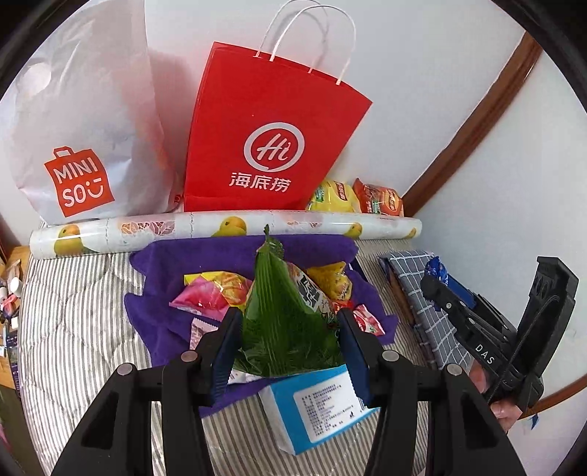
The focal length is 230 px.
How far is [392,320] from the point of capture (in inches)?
13.54

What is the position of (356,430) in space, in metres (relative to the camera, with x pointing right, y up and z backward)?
(0.094, -0.272, -0.228)

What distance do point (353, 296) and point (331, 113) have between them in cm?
29.7

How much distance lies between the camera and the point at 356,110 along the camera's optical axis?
0.281 m

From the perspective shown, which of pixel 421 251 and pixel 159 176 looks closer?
pixel 159 176

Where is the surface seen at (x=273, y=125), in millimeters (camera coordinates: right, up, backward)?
(-24, 145, -264)

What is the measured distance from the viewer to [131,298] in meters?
0.200

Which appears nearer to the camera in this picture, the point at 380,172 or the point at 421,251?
the point at 421,251

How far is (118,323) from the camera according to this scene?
20.6 cm

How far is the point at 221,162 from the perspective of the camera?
28.8 cm

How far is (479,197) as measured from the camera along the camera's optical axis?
1.667 feet

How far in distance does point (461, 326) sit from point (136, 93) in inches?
14.53

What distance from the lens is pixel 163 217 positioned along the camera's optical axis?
0.874 ft

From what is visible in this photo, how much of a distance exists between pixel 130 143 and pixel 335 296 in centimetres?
34.6

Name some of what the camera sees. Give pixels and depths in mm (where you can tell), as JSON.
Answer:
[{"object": "purple cloth", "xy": [163, 264], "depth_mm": 253}, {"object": "roll", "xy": [219, 227], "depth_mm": 304}, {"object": "green crinkly snack packet", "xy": [282, 323], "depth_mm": 94}, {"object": "bed", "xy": [79, 330]}]

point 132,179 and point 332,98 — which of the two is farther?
point 332,98

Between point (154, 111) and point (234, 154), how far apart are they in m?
0.130

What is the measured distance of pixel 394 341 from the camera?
0.358 metres
